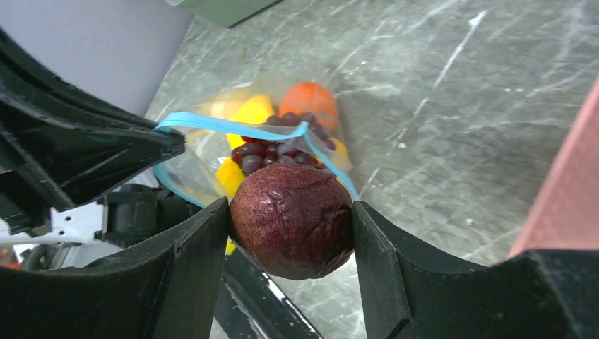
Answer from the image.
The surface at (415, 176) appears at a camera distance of 358 mm.
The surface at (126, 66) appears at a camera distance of 606 mm.
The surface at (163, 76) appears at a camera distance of 667 mm.
